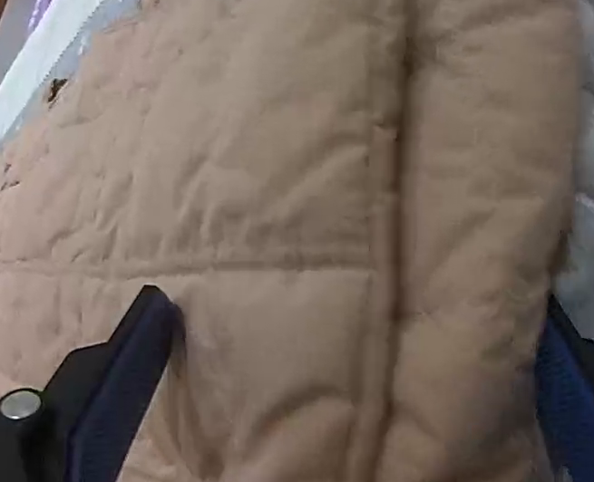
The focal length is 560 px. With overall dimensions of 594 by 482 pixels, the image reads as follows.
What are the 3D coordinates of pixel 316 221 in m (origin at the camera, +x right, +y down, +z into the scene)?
(0.004, -0.004, 0.106)

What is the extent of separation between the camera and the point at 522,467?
0.093 meters

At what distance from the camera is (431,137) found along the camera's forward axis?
102 mm

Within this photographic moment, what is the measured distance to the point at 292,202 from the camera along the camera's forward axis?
109mm

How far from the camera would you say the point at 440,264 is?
0.098 meters

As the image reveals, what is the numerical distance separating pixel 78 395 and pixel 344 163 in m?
0.064

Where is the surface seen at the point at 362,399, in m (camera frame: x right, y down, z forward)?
(0.011, 0.029, 0.098)

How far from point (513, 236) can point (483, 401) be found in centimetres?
2.9

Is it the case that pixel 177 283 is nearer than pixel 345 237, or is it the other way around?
pixel 345 237

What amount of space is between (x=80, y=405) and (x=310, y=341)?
0.043m

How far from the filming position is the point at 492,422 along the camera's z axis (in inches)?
3.56

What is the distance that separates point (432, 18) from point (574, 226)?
53 mm

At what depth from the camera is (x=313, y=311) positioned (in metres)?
0.103

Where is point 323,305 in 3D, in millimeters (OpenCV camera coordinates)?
(5, 12, 102)

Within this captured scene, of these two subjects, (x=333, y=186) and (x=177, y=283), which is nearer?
(x=333, y=186)

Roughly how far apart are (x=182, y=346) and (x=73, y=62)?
394 millimetres

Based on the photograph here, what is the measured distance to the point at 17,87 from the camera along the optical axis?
0.701 m

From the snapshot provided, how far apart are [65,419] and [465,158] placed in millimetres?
83

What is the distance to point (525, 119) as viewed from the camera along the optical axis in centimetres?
9.3

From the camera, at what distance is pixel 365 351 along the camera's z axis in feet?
0.322
